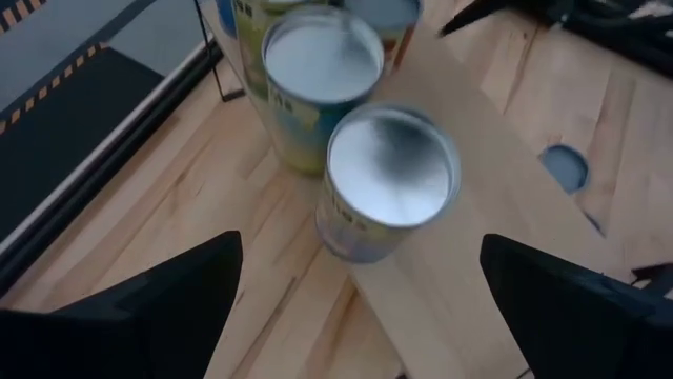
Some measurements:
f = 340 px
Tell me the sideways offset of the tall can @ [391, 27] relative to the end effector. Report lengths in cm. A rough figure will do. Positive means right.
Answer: +3
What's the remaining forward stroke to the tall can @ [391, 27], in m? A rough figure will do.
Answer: 0.18
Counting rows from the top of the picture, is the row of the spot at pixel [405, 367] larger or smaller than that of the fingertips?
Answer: larger
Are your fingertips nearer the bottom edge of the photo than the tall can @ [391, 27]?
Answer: yes
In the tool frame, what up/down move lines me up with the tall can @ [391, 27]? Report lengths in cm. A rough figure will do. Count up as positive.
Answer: +8
